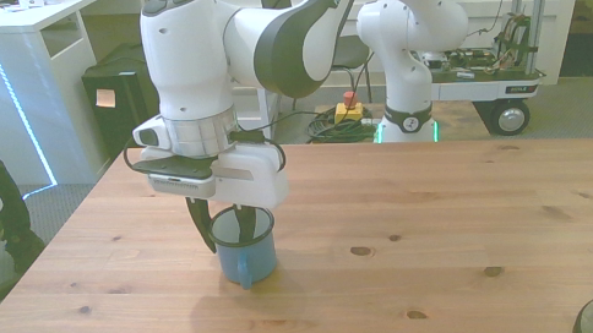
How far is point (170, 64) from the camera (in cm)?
51.3
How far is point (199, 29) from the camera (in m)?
0.509
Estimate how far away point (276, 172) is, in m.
0.589
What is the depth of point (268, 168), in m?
0.576
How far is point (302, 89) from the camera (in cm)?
55.5
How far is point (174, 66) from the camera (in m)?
0.514
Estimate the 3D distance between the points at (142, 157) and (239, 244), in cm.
17.1
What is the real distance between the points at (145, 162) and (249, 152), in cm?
15.9
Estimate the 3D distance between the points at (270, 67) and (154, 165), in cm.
22.2
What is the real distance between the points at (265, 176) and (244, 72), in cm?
12.6
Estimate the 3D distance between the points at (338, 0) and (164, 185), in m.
0.330
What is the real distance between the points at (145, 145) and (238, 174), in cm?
12.8
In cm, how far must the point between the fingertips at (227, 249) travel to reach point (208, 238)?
3.1
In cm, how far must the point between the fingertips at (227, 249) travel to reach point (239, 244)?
4.0
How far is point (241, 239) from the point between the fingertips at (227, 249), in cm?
5.0
